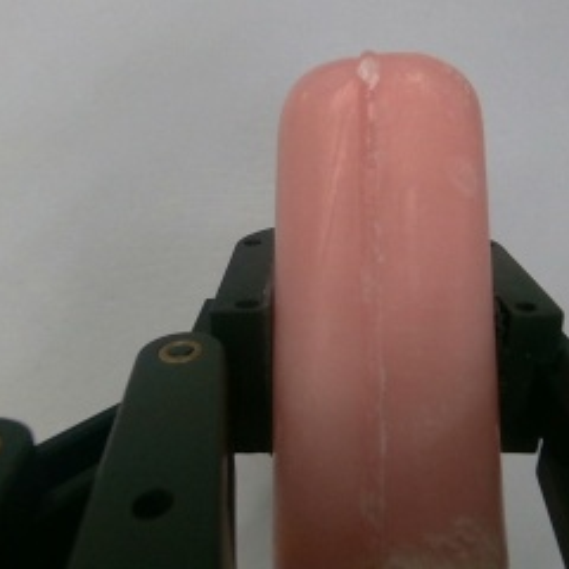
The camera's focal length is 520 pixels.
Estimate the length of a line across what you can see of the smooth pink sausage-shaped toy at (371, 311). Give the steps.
Physical size ≈ 3.3 cm
Endpoints: (275, 313), (490, 310)
Size in the image = √((490 - 275)² + (313 - 310)²) = 215 px
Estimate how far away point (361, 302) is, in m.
0.075
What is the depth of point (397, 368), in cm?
7.3
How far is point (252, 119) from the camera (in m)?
0.170
